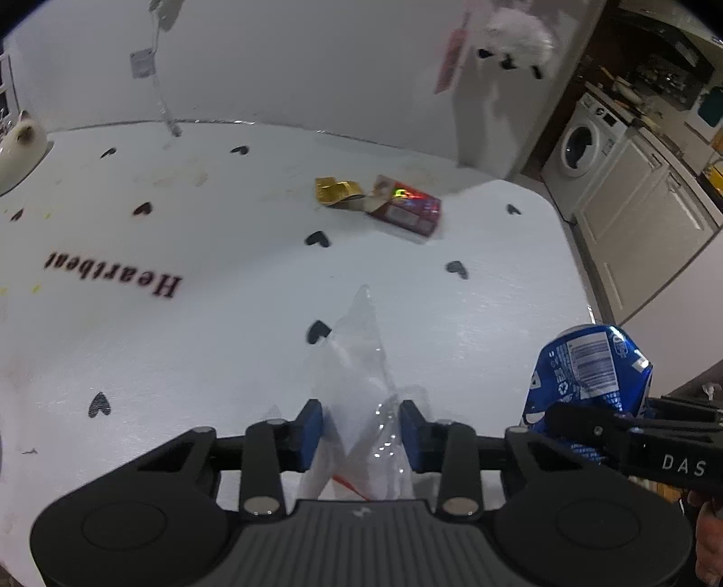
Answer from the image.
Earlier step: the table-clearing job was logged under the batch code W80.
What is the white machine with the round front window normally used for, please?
Washing clothes
Which one is closer to the lens, the white front-load washing machine at column 583, row 140 or the red foil-printed carton at column 407, row 210, in this image? Tell me briefly.
The red foil-printed carton is nearer the lens.
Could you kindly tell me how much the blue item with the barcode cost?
I'm sorry, but I can't tell its price from the photo.
I need the actual distance from the crumpled gold foil wrapper at column 337, row 192 to the red foil-printed carton at column 407, row 210, not the on-screen one. Tell me briefly.
8.5 cm or so.
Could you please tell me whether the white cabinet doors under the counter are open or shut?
They are shut.
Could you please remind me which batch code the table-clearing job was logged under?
Batch code W80
What is the distance between the camera and the crumpled gold foil wrapper at column 337, row 192? Tell me briefly.
The depth is 37.3 cm.
